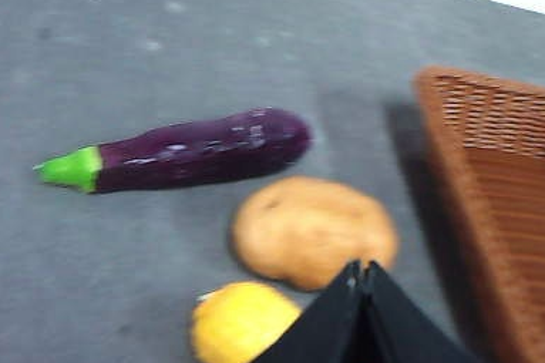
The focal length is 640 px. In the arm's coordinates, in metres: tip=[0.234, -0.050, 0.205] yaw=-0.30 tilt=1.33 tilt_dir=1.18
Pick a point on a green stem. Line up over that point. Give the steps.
Green stem: at (73, 170)
Spot straight below the gripper: below the picture
Offset right in the picture ≈ -0.111 m
Offset up in the picture ≈ 0.197 m
Picture right, in the arm's axes = (cos(yaw), sin(yaw)) = (cos(-0.30), sin(-0.30)) = (0.955, -0.296)
Picture up, in the arm's axes = (-sin(yaw), cos(yaw)) = (0.296, 0.955)
Move = offset right × picture right + offset up × picture up = -0.111 × (0.955, -0.296) + 0.197 × (0.296, 0.955) = (-0.048, 0.221) m
Target = tip + move = (0.234, -0.050) + (-0.048, 0.221) = (0.186, 0.171) m
Distance to move = √((-0.048)² + 0.221²) = 0.226 m
Lined up to begin with (within 0.02 m)? 0.226 ≥ 0.02, so no
